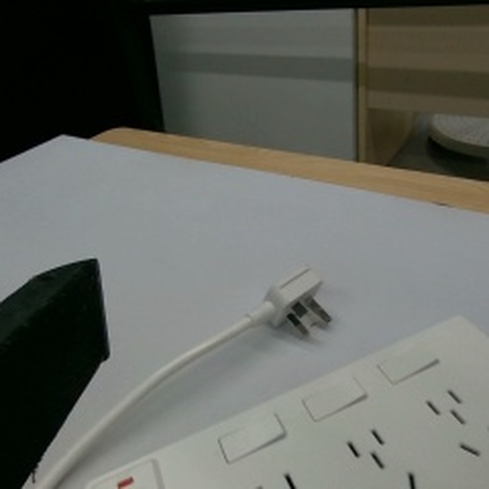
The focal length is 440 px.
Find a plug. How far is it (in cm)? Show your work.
Position in the image: (298, 310)
Opposite edges: (289, 275), (305, 334)
Span in pixels = sqrt((305 - 289)**2 + (334 - 275)**2) = 61 px
Real span ~ 4.0 cm
Distance = focal length * real span / span in pixels = 440 * 4.0 / 61 = 28.9 cm
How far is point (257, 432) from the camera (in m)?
0.20
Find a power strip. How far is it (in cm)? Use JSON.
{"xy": [437, 414], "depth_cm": 20.4}
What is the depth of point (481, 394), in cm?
21.0
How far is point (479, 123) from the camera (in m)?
1.83
